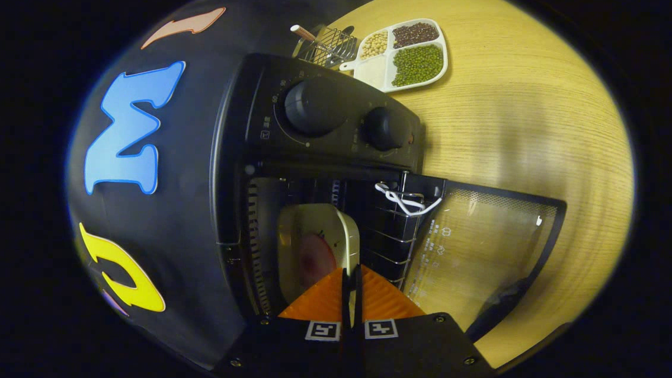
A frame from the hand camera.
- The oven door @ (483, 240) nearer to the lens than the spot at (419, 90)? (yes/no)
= Yes
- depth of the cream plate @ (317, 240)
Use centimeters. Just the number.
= 14.9
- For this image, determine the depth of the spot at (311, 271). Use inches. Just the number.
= 5.9
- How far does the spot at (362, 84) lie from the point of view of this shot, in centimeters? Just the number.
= 11.6
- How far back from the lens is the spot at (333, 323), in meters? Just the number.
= 0.063
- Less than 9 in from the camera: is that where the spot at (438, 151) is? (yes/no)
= Yes
